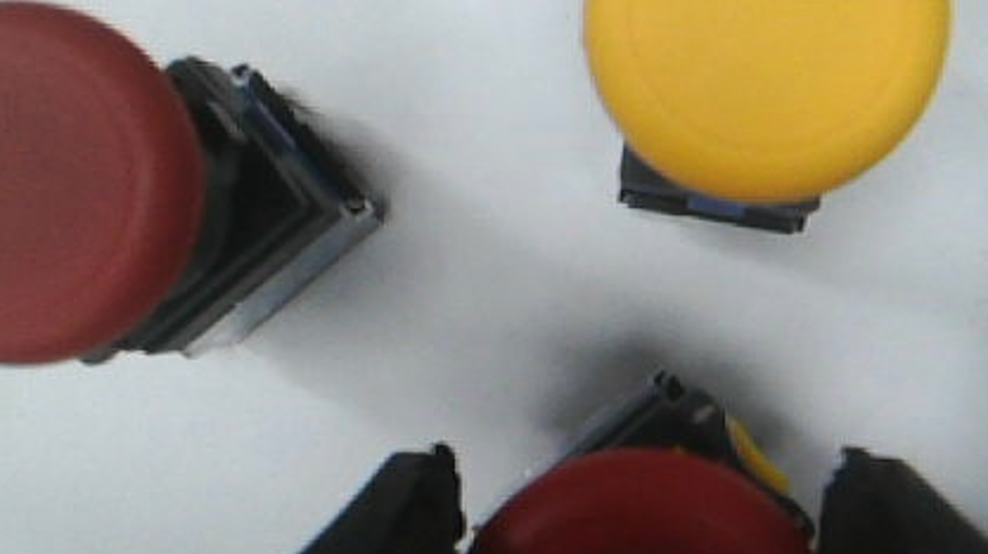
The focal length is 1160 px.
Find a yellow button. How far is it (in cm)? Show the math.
Position in the image: (766, 8)
Edges: (586, 17), (948, 17)
Size in pixels = 948 - 586 = 362 px
True size: about 3.8 cm
Distance = focal length * true size / size in pixels = 1160 * 3.8 / 362 = 12.2 cm
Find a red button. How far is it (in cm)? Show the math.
Position in the image: (43, 166)
Edges: (45, 5), (45, 361)
Size in pixels = 361 - 5 = 356 px
True size: about 3.7 cm
Distance = focal length * true size / size in pixels = 1160 * 3.7 / 356 = 12.1 cm
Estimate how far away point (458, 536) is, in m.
0.129
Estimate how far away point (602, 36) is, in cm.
12.1
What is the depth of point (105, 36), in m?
0.124
